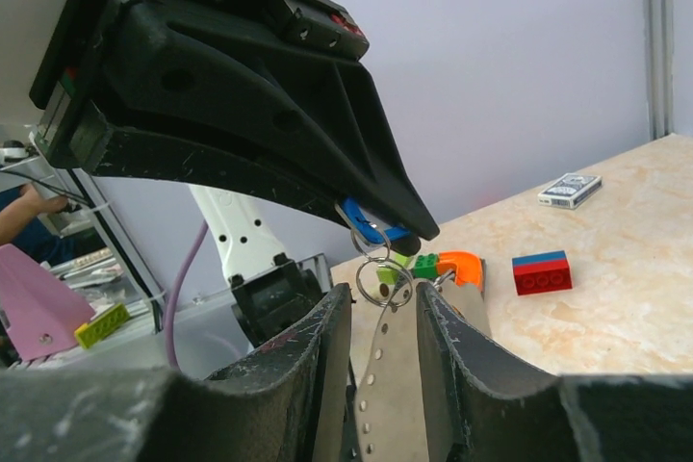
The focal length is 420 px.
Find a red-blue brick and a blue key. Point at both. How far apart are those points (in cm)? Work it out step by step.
Red-blue brick: pixel (540, 272), depth ≈ 49.0 cm
Blue key: pixel (371, 218), depth ≈ 15.7 cm
Difference across the image ≈ 18.7 cm
Depth difference = 49.0 - 15.7 = 33.3 cm
Total distance = √(difference across the image² + depth difference²) = √(18.7² + 33.3²) = 38.2 cm
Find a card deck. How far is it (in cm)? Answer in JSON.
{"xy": [570, 189], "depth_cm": 68.0}
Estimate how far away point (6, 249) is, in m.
0.694
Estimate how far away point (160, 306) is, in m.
0.715
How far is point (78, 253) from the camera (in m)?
1.378
